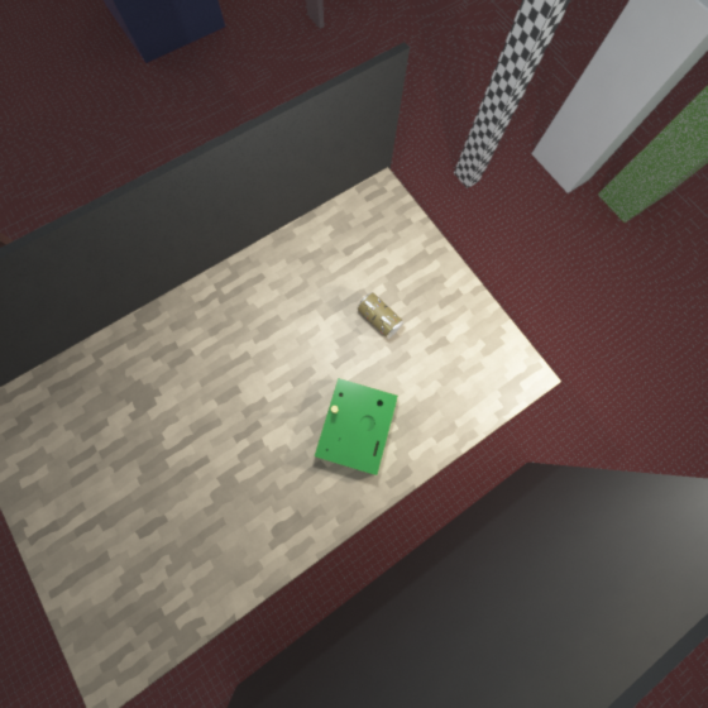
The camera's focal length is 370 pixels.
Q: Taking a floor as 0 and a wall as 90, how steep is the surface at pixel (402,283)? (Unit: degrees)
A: 0 degrees
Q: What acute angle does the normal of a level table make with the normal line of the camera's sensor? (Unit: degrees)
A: 14 degrees
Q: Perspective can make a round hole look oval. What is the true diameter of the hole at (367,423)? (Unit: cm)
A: 4 centimeters
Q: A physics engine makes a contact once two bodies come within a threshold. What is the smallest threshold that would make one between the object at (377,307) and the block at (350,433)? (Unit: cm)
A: 14 centimeters
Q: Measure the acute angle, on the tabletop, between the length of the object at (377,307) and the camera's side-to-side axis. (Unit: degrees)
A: 45 degrees
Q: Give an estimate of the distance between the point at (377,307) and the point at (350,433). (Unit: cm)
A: 33 centimeters
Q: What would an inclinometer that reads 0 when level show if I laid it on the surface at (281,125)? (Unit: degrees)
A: 90 degrees
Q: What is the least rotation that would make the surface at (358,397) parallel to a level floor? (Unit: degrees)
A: 0 degrees
